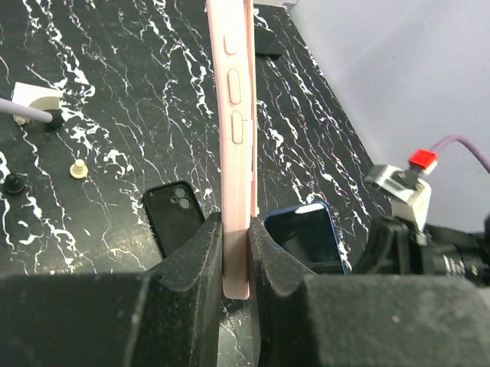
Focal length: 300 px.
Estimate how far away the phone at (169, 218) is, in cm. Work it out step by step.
True size ≈ 7.9 cm
Opposite edges: (151, 225), (200, 207)
Size in the image = √((200 − 151)² + (225 − 207)²) = 52 px
Distance = focal length × true size ÷ size in the image = 300 × 7.9 ÷ 52 = 45.6 cm
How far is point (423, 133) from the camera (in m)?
0.650
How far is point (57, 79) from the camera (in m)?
0.433
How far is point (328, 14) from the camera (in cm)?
75.3
